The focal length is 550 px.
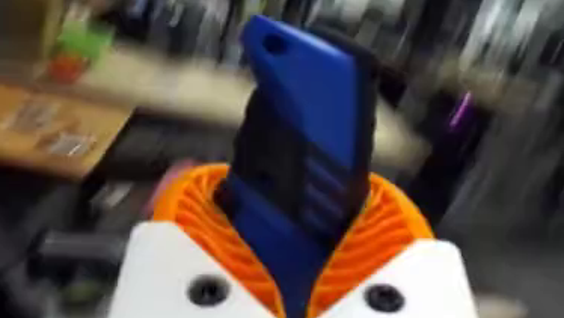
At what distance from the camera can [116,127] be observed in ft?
5.82

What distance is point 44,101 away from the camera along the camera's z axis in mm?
1794

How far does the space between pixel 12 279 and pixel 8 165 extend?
3.956 ft

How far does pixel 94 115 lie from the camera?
1.82 m

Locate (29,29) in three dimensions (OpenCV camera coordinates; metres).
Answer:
(-0.969, -0.499, 2.098)

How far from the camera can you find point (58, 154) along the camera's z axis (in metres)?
1.45

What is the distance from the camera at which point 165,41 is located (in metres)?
3.03

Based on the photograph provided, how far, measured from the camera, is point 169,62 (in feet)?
9.22

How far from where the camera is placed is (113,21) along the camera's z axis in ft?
12.15

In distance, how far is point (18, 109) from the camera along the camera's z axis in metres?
1.67

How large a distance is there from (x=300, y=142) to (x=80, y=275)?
162 mm

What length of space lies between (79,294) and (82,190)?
1265mm

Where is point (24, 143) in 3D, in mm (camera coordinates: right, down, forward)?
(-678, -40, 1452)

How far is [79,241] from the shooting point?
10.45 inches

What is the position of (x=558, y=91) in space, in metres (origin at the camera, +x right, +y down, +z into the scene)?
(2.029, -0.500, 4.034)

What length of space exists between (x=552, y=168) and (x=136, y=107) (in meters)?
3.17

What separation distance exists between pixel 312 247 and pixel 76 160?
4.636 ft

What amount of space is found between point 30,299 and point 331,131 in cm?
21.5
